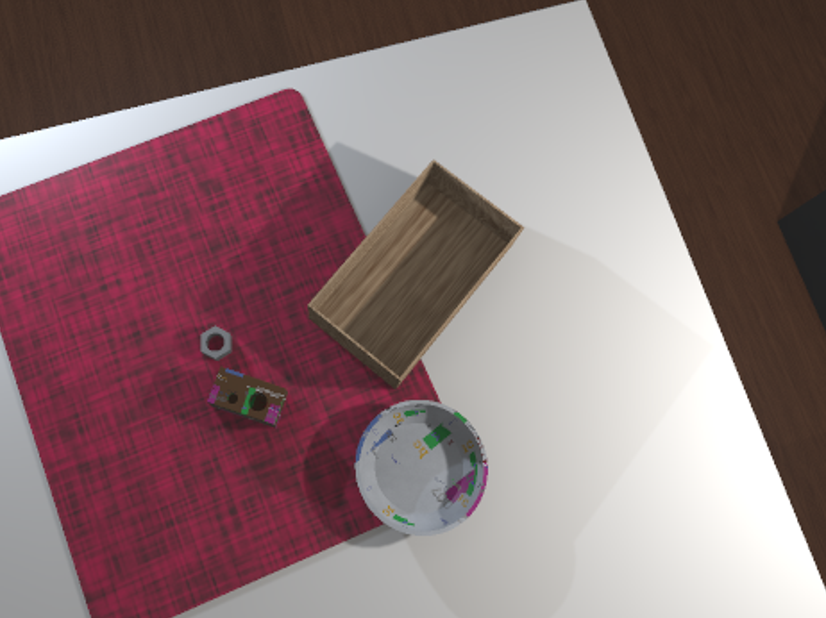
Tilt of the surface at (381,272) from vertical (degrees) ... 90
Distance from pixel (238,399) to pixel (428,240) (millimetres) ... 285
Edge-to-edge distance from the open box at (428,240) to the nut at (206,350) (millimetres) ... 90
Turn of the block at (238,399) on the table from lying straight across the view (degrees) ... 17
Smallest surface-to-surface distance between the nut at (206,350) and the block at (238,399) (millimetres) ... 14
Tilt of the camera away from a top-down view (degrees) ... 14
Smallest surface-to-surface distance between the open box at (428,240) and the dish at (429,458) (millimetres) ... 18
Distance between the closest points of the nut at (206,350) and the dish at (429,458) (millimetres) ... 173
